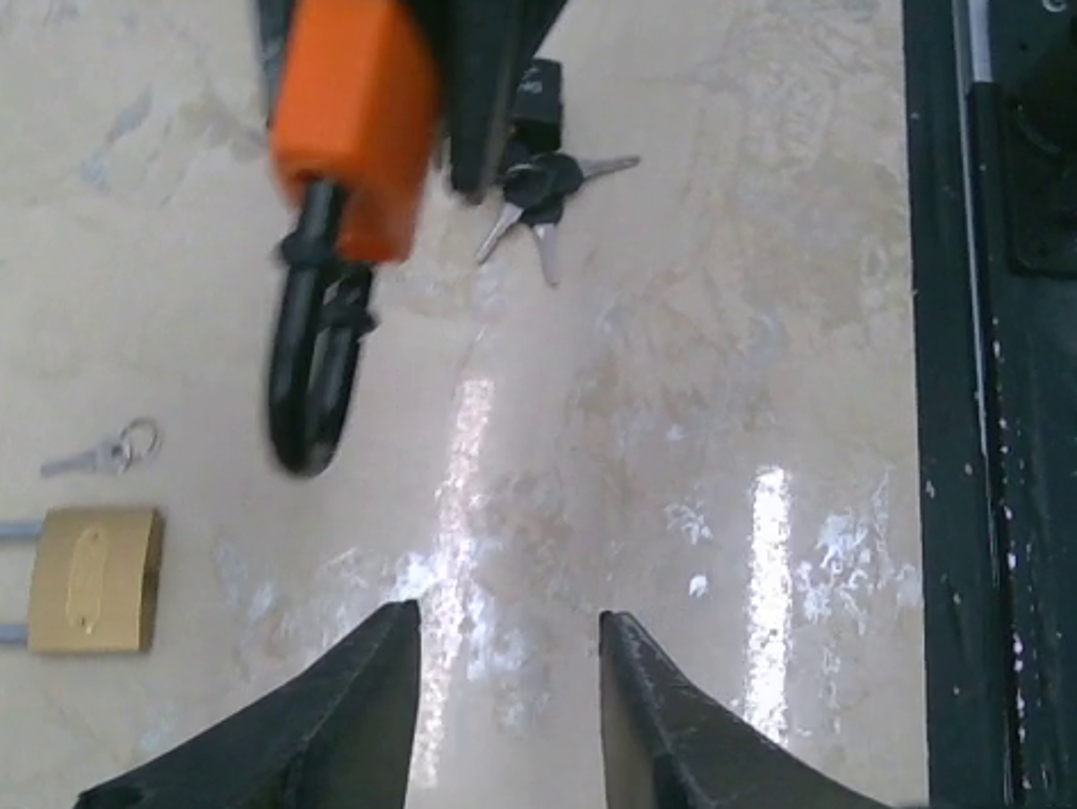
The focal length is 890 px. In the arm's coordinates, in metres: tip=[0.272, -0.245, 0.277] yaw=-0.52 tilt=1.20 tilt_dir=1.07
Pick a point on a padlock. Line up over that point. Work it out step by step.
Padlock: at (94, 575)
Going straight down, the gripper lands at: (551, 747)
Error right in the picture ~ -0.206 m
Error up in the picture ~ 0.072 m
Picture right, in the arm's axes = (cos(yaw), sin(yaw)) = (cos(-0.52), sin(-0.52)) = (0.868, -0.497)
Picture up, in the arm's axes = (-sin(yaw), cos(yaw)) = (0.497, 0.868)
Move = error right * picture right + error up * picture up = -0.206 * (0.868, -0.497) + 0.072 * (0.497, 0.868) = (-0.143, 0.165) m
New position = tip + move = (0.272, -0.245) + (-0.143, 0.165) = (0.129, -0.080) m
Length of the move = sqrt((-0.143)**2 + 0.165**2) = 0.218 m
Lined up already (within 0.02 m)? 0.218 >= 0.02, so no
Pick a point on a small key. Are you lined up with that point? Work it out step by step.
Small key: at (529, 183)
Going straight down, the gripper lands at: (551, 747)
Error right in the picture ~ -0.013 m
Error up in the picture ~ 0.286 m
Picture right, in the arm's axes = (cos(yaw), sin(yaw)) = (cos(-0.52), sin(-0.52)) = (0.868, -0.497)
Picture up, in the arm's axes = (-sin(yaw), cos(yaw)) = (0.497, 0.868)
Move = error right * picture right + error up * picture up = -0.013 * (0.868, -0.497) + 0.286 * (0.497, 0.868) = (0.131, 0.255) m
New position = tip + move = (0.272, -0.245) + (0.131, 0.255) = (0.403, 0.010) m
Length of the move = sqrt(0.131**2 + 0.255**2) = 0.287 m
Lined up (within 0.02 m)? 0.287 >= 0.02, so no
